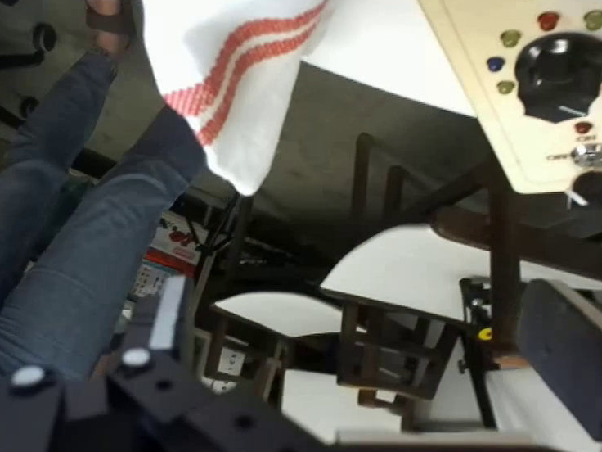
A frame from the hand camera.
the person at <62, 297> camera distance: 98.5 centimeters.
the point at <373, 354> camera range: 150.5 centimeters.
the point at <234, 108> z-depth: 20.0 centimeters.
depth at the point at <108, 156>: 199.9 centimeters.
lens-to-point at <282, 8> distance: 17.7 centimeters.
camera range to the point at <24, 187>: 113.0 centimeters.
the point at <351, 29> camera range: 26.1 centimeters.
